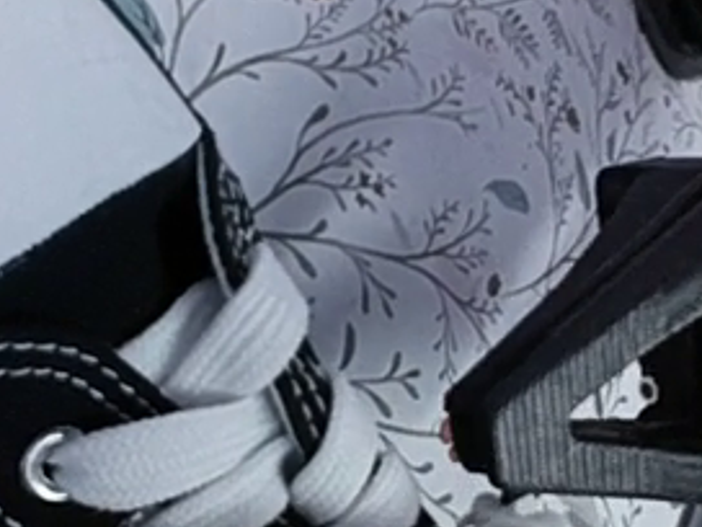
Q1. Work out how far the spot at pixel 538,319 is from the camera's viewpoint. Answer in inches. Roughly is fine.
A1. Close to 6 inches.

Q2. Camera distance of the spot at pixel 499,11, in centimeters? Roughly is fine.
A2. That's 30 centimeters.

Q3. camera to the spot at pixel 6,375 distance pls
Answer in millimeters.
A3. 91 millimeters or so.

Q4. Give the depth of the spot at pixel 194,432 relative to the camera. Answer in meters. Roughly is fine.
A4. About 0.10 meters.

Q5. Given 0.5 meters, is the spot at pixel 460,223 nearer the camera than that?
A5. yes

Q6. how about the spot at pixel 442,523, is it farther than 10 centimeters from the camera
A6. yes

